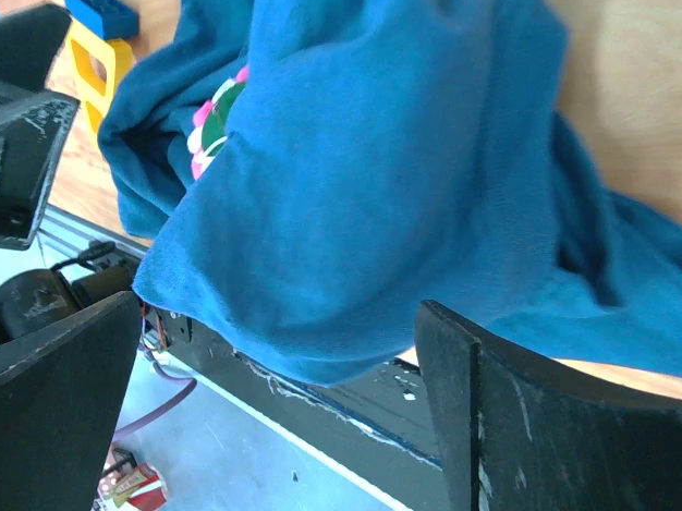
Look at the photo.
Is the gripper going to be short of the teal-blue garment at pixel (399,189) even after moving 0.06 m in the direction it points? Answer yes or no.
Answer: no
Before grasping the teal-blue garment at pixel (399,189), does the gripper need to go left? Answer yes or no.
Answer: no
